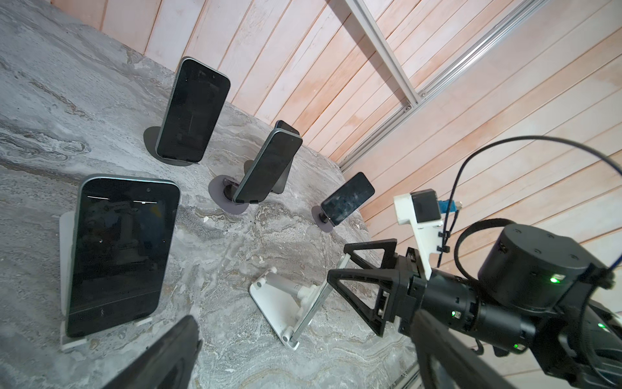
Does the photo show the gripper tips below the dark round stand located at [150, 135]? yes
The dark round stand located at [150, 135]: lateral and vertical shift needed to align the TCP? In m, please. left: 0.263 / up: 0.013
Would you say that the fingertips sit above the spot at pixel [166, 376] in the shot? yes
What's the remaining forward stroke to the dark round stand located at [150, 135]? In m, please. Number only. 0.327
